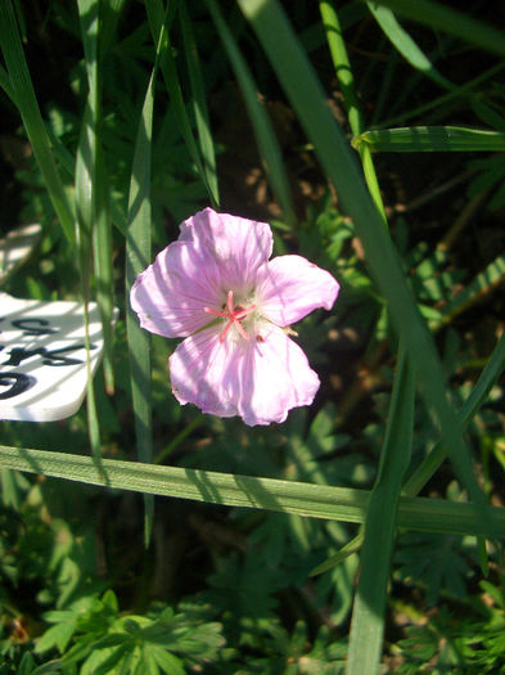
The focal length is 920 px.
what is distance between the flower center at <231, 316> and the clump of leaves at <129, 639>
I need it in mm.
Answer:
71
Please determine how far apart the pink flower at <233, 316> and the long grass leaf at <134, 270> are. I need it in mm.
Answer:
20
check: width of the pink flower at <233, 316> < 60 mm?
Answer:
Yep.
